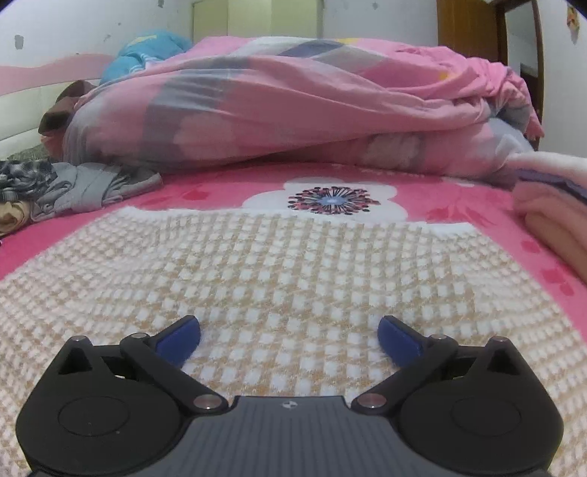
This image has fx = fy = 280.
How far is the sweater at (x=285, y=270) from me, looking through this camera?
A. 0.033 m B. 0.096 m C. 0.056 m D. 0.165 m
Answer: D
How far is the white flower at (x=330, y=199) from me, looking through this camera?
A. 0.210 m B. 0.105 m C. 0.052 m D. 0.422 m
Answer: D
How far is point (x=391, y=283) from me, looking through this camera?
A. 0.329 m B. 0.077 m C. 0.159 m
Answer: C
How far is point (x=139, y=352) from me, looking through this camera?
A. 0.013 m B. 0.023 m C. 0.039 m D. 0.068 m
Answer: D
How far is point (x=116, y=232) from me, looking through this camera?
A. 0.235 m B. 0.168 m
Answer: A
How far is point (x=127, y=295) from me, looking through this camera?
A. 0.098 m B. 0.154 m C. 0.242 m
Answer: B
